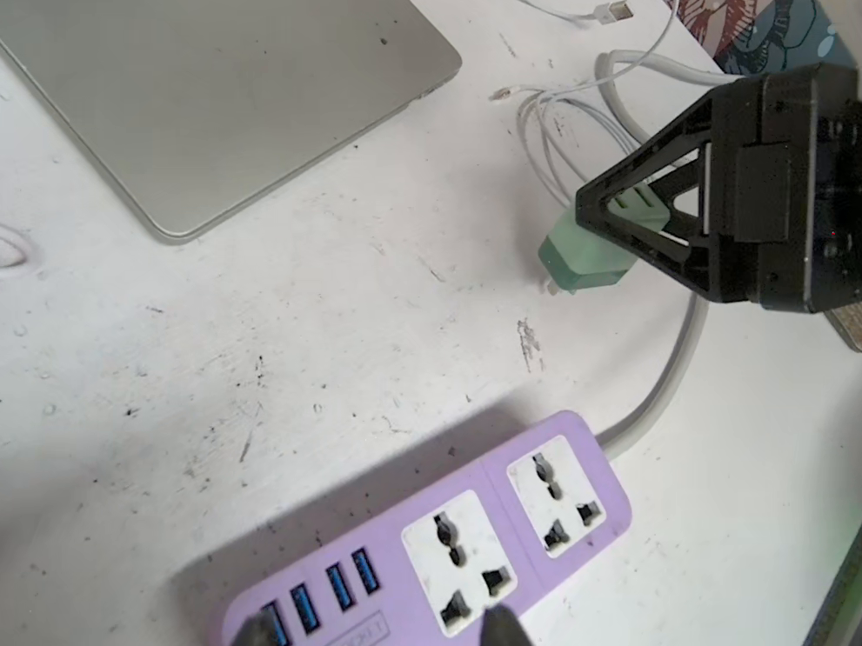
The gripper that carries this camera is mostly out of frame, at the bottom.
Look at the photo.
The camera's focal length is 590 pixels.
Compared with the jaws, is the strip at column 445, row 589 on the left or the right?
The lateral correction needed for the strip at column 445, row 589 is to the right.

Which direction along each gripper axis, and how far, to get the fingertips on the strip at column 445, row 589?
Measured from the fingertips in the gripper frame, the strip at column 445, row 589 lies 0.024 m to the right, 0.076 m down and 0.069 m forward.

